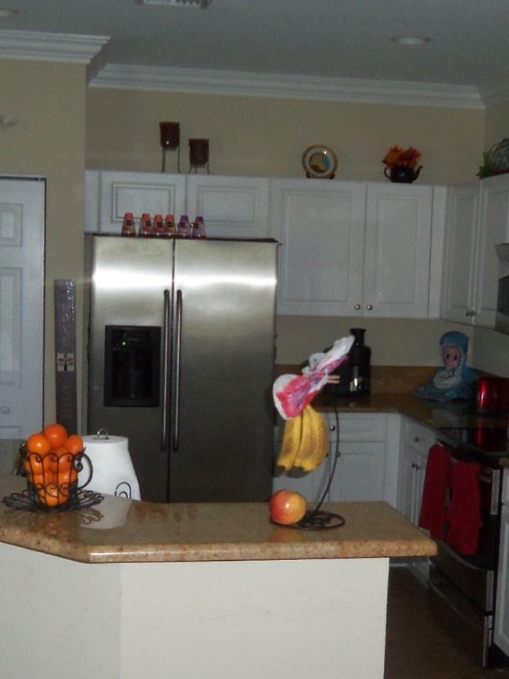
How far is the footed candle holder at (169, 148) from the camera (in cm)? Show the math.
Endpoints: (165, 121), (166, 172)
True size ≈ 28.0 cm
Size in pixels = √((166 − 165)² + (172 − 121)²) = 51 px
Focal length ≈ 1010 px
Depth = focal length × true size ÷ size in pixels = 1010 × 28.0 ÷ 51 = 554.5 cm
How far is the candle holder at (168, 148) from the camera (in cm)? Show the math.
Endpoints: (166, 121), (166, 171)
True size ≈ 27.9 cm
Size in pixels = 171 − 121 = 50 px
Depth = focal length × true size ÷ size in pixels = 1010 × 27.9 ÷ 50 = 563.6 cm
